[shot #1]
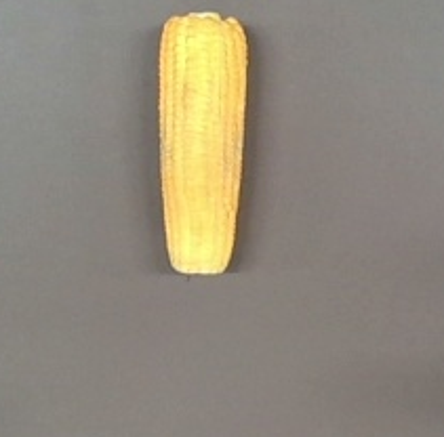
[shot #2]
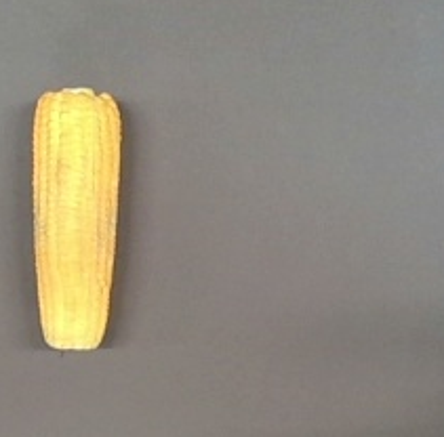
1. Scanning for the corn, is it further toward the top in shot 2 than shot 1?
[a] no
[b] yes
a
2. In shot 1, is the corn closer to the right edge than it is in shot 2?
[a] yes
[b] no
a
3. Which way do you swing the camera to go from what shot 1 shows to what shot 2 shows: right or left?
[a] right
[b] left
a
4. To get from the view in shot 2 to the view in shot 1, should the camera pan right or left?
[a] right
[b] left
b
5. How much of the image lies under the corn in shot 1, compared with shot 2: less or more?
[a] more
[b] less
a
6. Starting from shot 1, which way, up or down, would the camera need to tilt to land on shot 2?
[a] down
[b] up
b
